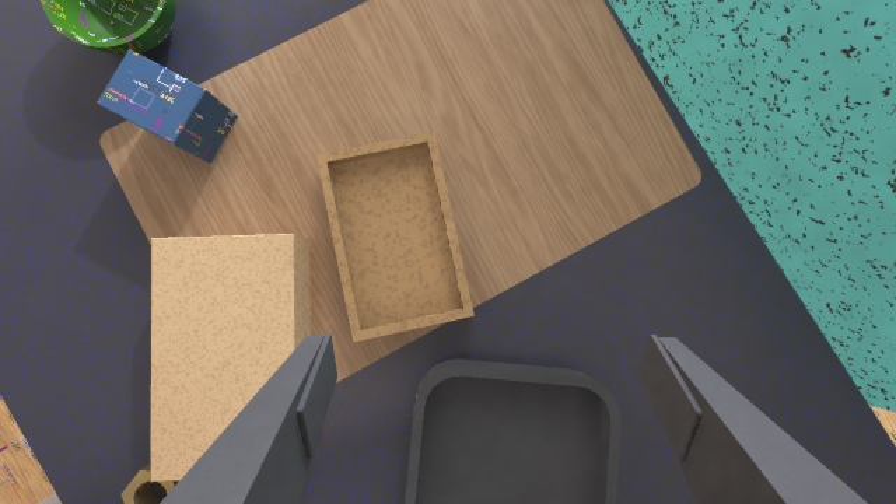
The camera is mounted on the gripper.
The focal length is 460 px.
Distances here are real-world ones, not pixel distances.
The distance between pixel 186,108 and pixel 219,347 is 173 millimetres.
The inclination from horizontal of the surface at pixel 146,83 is 0 degrees.
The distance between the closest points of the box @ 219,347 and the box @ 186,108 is 65 millimetres.
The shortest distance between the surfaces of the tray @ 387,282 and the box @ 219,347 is 23 millimetres.
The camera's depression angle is 86 degrees.
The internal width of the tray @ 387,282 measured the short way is 82 millimetres.
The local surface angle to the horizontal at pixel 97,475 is 0 degrees.
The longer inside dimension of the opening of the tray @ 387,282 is 137 millimetres.
